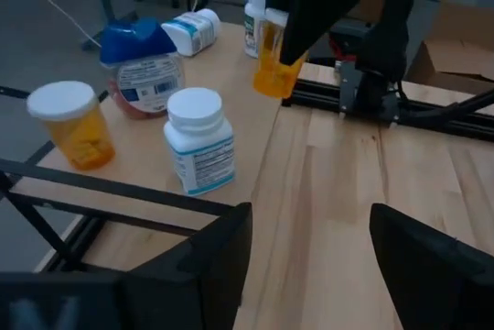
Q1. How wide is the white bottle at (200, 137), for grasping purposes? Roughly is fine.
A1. Around 5 cm.

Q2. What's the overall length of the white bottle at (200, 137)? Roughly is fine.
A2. Around 9 cm.

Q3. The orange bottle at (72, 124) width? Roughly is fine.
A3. Around 5 cm.

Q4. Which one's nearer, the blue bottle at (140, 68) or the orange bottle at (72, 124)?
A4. The orange bottle.

